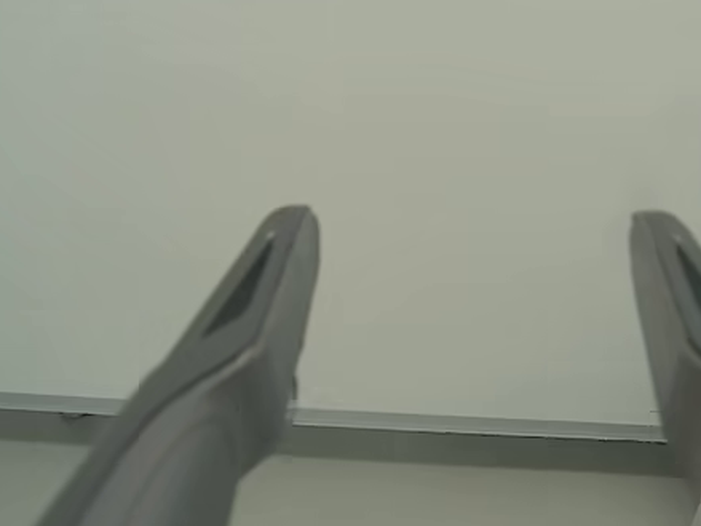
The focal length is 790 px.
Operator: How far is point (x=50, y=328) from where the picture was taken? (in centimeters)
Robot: 79.1 cm
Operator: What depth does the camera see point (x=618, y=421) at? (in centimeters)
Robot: 74.2 cm
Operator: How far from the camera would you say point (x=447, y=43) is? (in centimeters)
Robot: 59.6 cm
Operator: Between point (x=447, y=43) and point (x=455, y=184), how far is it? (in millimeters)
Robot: 120 mm
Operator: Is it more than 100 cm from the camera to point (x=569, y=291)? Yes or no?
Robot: No
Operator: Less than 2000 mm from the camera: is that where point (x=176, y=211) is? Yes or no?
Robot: Yes
